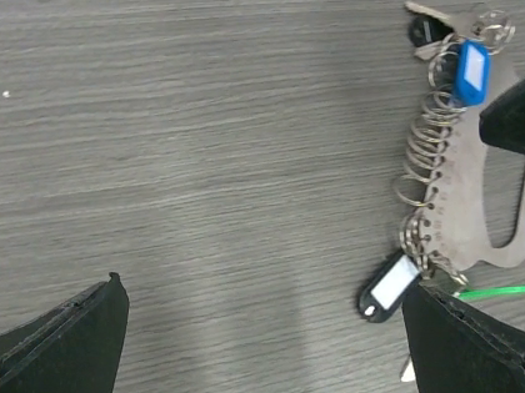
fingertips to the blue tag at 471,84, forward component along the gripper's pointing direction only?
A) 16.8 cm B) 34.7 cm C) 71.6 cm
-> A)
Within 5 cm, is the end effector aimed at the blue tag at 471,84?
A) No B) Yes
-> A)
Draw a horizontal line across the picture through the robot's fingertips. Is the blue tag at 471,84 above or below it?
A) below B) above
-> B)
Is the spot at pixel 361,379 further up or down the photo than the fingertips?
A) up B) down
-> B)
